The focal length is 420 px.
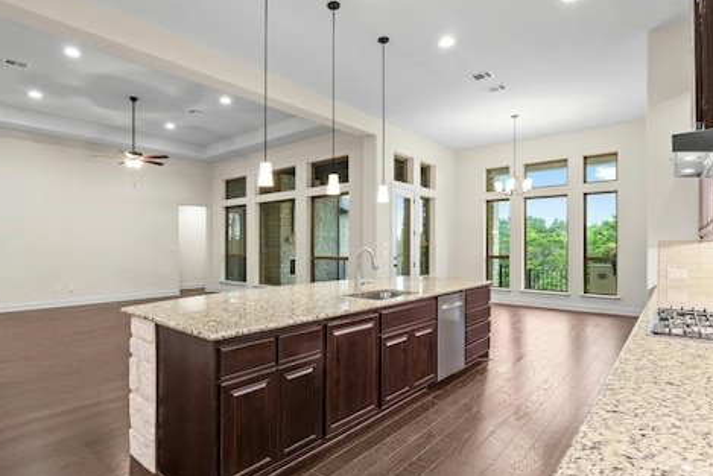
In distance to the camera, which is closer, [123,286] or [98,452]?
[98,452]

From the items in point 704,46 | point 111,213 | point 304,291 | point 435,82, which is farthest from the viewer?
point 111,213

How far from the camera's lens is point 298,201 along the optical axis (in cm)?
862

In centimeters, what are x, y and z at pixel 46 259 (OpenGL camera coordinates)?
(-593, -41, -739)

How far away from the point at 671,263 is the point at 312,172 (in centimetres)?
606

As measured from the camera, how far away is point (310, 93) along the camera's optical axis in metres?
5.80

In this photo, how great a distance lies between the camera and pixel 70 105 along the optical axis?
6519 millimetres

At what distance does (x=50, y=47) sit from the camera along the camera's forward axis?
453 cm

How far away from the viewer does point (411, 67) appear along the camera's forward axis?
5.23 meters

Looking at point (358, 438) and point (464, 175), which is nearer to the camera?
point (358, 438)

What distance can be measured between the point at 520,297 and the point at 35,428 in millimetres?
8273

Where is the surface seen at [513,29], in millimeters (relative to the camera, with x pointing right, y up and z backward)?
(1533, 2075, -4403)

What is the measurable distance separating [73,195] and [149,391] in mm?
7350

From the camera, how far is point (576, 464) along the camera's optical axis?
87cm

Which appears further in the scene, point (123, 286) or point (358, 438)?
point (123, 286)

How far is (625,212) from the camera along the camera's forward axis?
7.76 metres

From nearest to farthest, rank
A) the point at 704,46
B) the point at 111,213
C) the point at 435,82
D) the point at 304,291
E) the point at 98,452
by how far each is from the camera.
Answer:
the point at 704,46 < the point at 98,452 < the point at 304,291 < the point at 435,82 < the point at 111,213

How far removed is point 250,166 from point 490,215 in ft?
18.0

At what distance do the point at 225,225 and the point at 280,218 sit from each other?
196 centimetres

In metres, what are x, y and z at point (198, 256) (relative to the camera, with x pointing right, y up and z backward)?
(-4.65, -0.54, -11.74)

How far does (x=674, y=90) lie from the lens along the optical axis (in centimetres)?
431

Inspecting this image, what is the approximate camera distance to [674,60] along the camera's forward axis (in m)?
4.38

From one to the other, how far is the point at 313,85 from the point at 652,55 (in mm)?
3691
